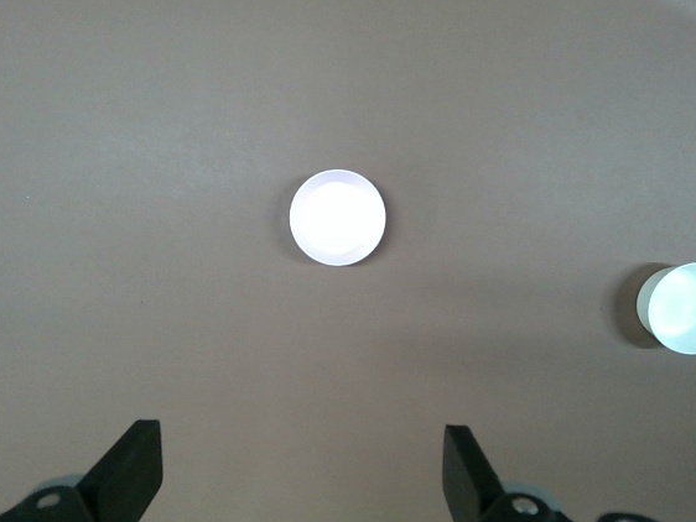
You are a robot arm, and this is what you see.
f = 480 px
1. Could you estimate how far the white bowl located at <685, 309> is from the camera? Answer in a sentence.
The distance from the camera to the white bowl located at <685, 309> is 63.8 cm.
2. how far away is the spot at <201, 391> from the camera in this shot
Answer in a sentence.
The spot at <201, 391> lies at roughly 65.9 cm from the camera.
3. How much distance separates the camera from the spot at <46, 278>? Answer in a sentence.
From the lens, the spot at <46, 278> is about 64.3 cm away.
